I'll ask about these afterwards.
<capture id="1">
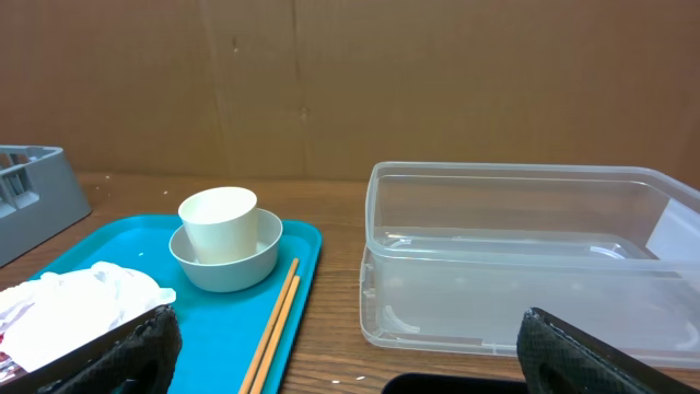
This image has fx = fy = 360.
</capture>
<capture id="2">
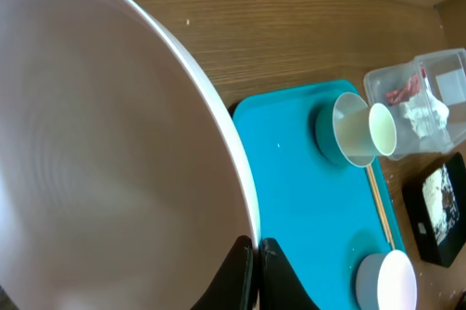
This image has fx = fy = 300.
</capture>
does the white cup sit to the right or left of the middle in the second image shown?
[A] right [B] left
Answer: A
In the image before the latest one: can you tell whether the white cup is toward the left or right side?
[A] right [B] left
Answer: B
